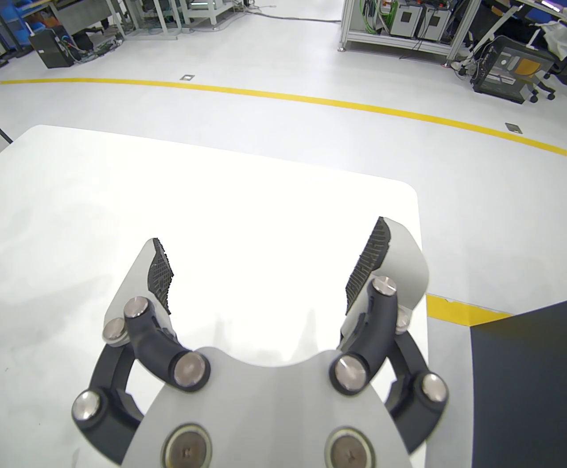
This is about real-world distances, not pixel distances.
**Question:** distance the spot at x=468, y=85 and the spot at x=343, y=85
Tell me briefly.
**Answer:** Around 1.25 m, point to point.

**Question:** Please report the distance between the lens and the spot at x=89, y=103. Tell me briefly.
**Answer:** 1.89 m, roughly.

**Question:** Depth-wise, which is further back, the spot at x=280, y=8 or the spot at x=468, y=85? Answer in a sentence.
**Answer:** That would be the spot at x=280, y=8.

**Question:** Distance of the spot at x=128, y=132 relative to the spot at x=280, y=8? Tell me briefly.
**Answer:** Around 3.55 m, point to point.

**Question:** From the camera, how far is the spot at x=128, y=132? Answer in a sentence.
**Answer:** The depth is 1.60 m.

